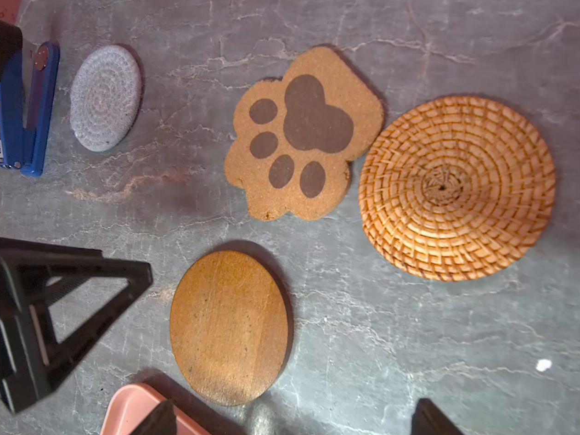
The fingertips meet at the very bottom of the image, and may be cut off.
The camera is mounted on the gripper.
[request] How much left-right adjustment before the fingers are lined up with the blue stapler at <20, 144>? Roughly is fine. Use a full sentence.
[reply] Measured sideways from the fingers, the position of the blue stapler at <20, 144> is 30 centimetres left.
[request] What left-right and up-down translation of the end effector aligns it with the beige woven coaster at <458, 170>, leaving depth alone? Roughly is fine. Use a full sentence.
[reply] Relative to where the gripper currently aims, the beige woven coaster at <458, 170> lies 10 centimetres right and 4 centimetres up.
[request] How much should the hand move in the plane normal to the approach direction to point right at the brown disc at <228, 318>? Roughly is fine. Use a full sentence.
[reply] The in-plane displacement from the gripper axis to the brown disc at <228, 318> amounts to 4 centimetres left and 7 centimetres down.
